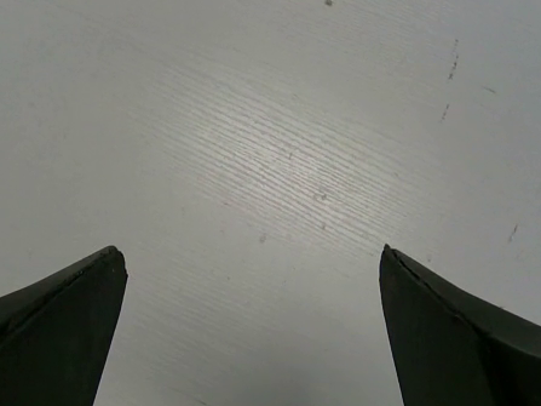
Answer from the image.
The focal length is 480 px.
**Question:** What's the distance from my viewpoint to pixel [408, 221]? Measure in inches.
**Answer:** 14.2 in from the camera.

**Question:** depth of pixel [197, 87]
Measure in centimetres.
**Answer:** Close to 38.2 cm.

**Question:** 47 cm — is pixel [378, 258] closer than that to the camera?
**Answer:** yes

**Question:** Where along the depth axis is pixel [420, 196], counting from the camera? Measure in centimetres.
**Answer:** Close to 36.1 cm.

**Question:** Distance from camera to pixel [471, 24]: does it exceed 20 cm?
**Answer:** yes

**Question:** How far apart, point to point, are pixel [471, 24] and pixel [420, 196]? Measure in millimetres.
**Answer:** Around 145 mm, point to point.

